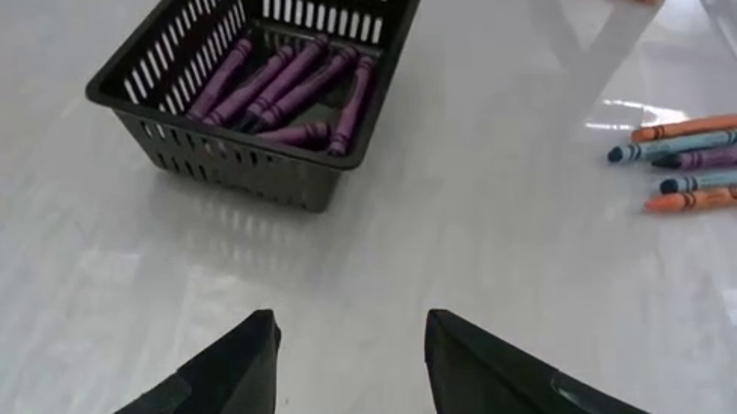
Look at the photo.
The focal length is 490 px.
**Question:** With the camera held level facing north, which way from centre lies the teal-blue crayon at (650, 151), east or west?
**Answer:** East

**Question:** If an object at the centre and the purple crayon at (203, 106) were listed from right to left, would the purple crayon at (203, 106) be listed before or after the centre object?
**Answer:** After

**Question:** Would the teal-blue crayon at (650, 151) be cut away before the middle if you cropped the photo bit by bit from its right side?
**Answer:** Yes

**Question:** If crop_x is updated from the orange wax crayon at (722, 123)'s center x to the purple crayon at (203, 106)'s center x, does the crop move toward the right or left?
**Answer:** Left

